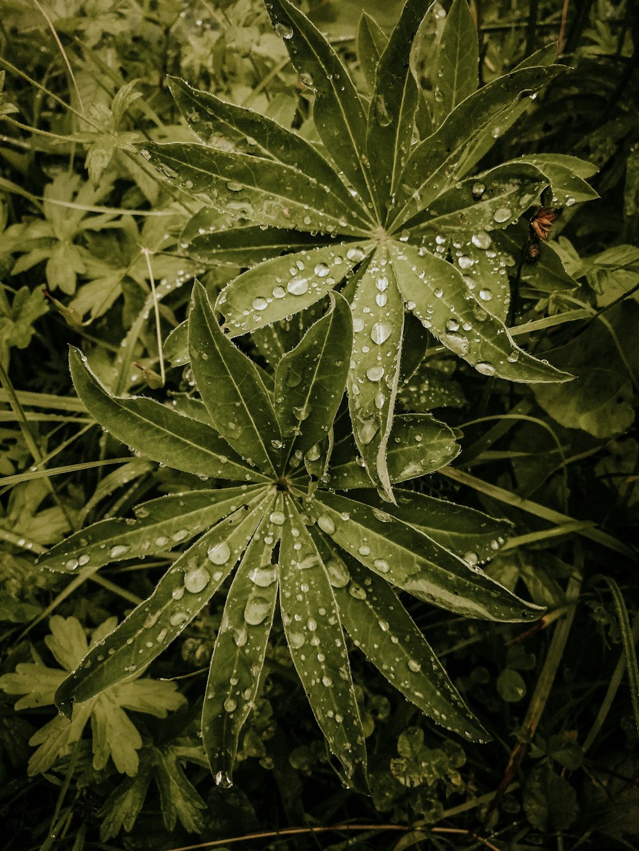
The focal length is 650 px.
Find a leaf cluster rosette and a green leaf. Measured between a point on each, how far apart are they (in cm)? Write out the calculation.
Leaf cluster rosette: pixel (287, 539), depth ≈ 19.1 cm
Green leaf: pixel (321, 644), depth ≈ 18.0 cm
Offset across the image ≈ 2.9 cm
Depth offset = 19.1 - 18.0 = 1.1 cm
Distance = √(offset across the image² + depth offset²) = √(2.9² + 1.1²) = 3.1 cm
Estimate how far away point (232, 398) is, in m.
0.190
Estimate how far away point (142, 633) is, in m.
0.180
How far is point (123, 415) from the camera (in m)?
0.190
